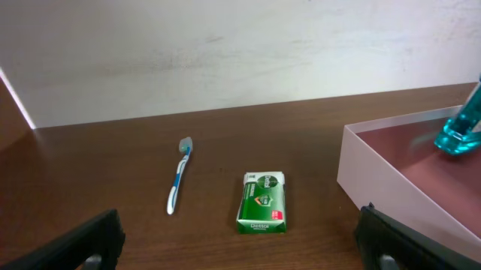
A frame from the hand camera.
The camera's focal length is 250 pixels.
If you number the objects in this photo along a horizontal line so that the green packet seen at 261,214 gets a larger number than the teal mouthwash bottle seen at 458,139, do you start counting from the left or right?
Answer: right
If each half of the frame held a separate inventory, which half's inventory, right or left, would contain the teal mouthwash bottle seen at 458,139?
Answer: right
